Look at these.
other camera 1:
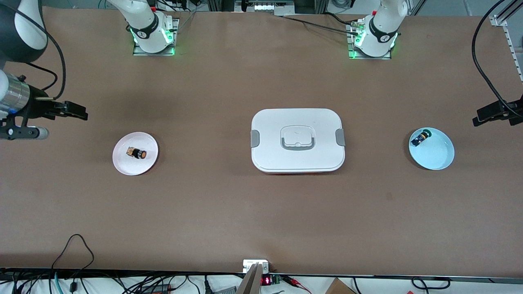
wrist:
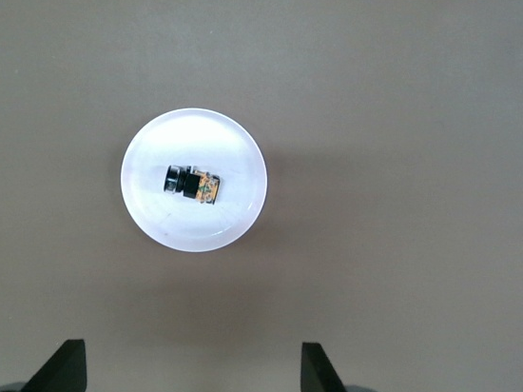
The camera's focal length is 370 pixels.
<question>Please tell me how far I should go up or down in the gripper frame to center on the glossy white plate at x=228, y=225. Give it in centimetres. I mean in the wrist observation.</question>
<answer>1.0 up</answer>
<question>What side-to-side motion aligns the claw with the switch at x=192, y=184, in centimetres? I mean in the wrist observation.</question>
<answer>2.1 to the left</answer>
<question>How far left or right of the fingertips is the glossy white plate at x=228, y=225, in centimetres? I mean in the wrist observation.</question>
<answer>2.4 to the right</answer>
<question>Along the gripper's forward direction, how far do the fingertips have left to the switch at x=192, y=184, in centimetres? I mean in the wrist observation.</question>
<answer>30.0</answer>
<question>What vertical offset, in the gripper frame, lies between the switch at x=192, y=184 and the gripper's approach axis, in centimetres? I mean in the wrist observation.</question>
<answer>6.7 up</answer>
